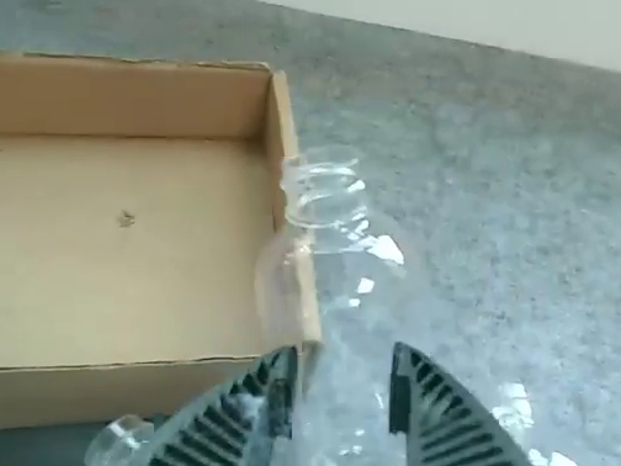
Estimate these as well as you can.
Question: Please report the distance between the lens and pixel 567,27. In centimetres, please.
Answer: 39.0

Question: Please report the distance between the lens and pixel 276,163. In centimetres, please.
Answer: 24.8

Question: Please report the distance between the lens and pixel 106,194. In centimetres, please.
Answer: 25.2

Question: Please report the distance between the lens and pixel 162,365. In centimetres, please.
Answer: 15.7

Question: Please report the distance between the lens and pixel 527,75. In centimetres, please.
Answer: 36.3

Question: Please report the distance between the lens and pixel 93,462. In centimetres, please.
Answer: 17.6

